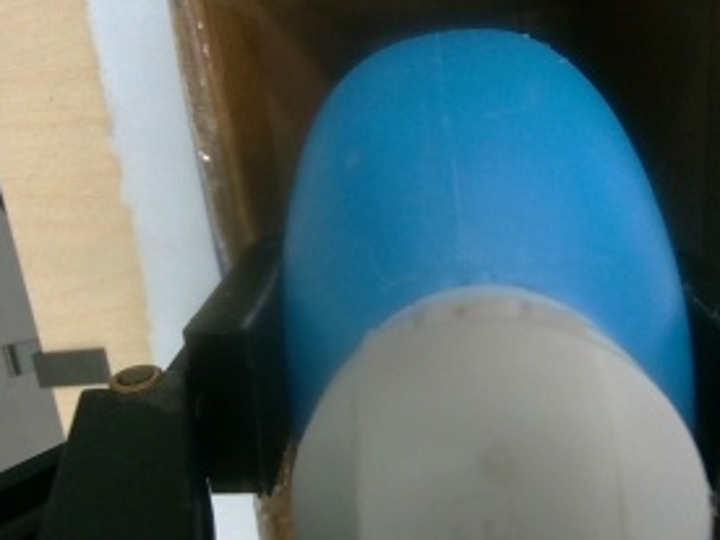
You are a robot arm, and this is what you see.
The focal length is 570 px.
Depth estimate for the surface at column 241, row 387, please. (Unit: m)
0.075 m
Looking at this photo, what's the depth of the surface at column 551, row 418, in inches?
2.1 in
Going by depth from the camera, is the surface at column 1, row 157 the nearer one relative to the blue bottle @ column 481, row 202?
no
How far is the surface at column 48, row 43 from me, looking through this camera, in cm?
29.0 cm
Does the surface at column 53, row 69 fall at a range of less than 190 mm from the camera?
no
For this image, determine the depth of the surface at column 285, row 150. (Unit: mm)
127 mm
